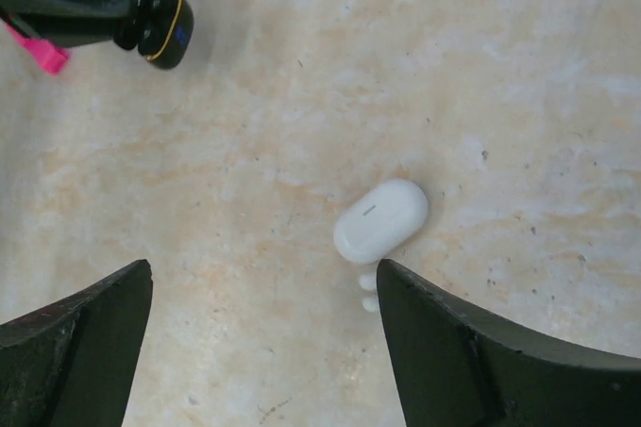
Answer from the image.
depth to the white charging case at column 384, row 218: 26.3 cm.
the white charging case at column 384, row 218 horizontal offset from tool tip: Right by 7.5 cm.
